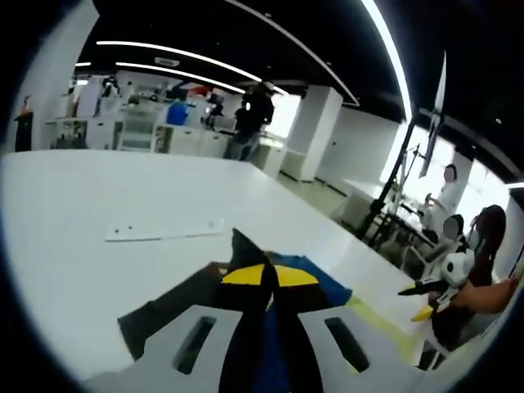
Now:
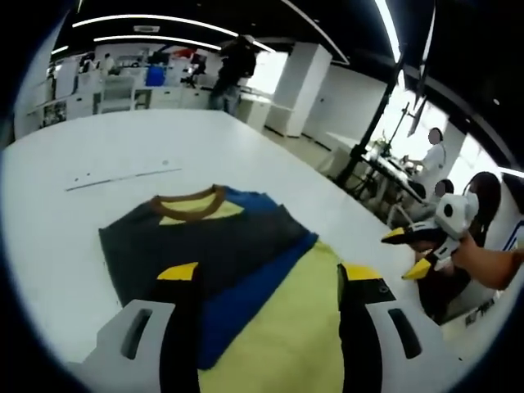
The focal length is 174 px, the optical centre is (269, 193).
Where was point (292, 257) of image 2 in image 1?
hidden
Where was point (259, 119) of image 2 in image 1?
[275, 164]
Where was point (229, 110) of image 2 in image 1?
[248, 157]
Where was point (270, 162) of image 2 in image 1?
[302, 222]
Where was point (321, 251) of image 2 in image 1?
[354, 303]
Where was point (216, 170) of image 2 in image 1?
[259, 234]
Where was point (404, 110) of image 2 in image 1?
[415, 152]
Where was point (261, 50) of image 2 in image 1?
[275, 93]
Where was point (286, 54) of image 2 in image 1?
[298, 97]
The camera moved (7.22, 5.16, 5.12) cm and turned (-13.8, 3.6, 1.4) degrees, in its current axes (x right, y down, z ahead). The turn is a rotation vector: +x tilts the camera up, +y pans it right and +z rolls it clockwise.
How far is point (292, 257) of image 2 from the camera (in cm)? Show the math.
Match in image 1: hidden, so can't triangulate
Depth by eye ~ 25.7 cm
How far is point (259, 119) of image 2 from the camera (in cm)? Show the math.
Match in image 1: (275, 164)
Lens distortion: small
Corrected for the turn = (275, 164) rotated by (13.8, -3.6, -1.4) degrees = (263, 118)
Parallax in x = 263 - 259 = 4 px, too small to triangulate
Depth by eye ~ 290.2 cm
